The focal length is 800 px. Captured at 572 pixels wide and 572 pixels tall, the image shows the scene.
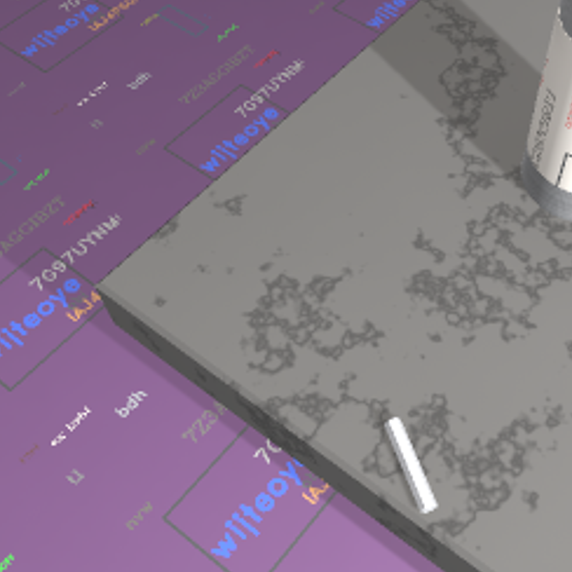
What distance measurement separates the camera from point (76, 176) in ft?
3.895

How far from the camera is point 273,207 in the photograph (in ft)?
0.990

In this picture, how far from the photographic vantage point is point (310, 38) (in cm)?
131.2

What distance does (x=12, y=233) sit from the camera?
1140 mm

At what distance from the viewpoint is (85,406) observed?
38.70 inches

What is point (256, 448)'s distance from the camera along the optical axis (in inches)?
36.65

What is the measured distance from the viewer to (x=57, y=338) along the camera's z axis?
1.040 meters
